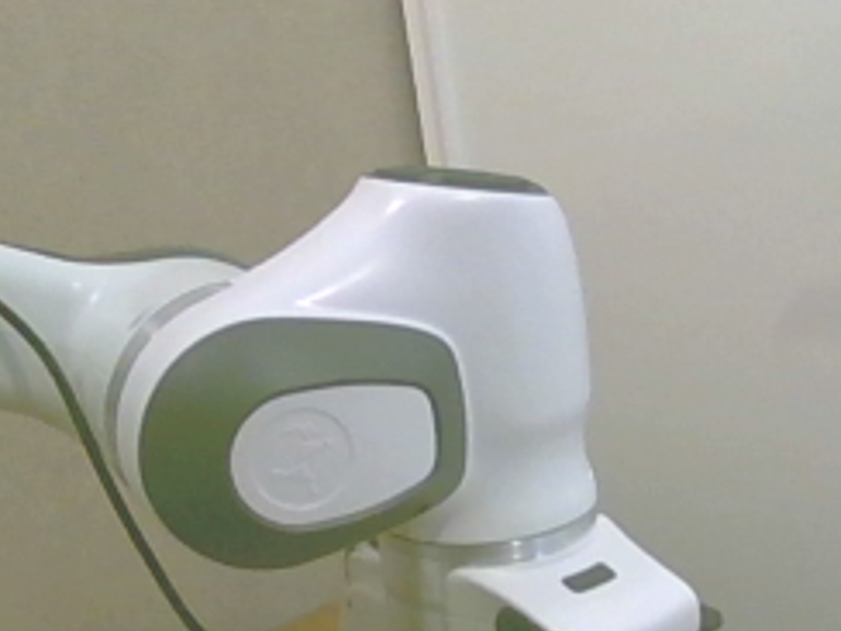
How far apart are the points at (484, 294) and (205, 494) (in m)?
0.117
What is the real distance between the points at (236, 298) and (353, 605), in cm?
19.5
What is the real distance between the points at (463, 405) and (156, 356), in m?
0.103
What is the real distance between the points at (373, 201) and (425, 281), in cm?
3.5
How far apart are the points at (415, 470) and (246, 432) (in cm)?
5.9
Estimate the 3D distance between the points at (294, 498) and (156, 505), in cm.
4.5
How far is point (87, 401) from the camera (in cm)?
50.2
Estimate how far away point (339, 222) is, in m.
0.470
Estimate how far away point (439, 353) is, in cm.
45.5
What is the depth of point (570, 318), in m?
0.493
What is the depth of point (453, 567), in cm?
49.8
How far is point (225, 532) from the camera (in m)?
0.436
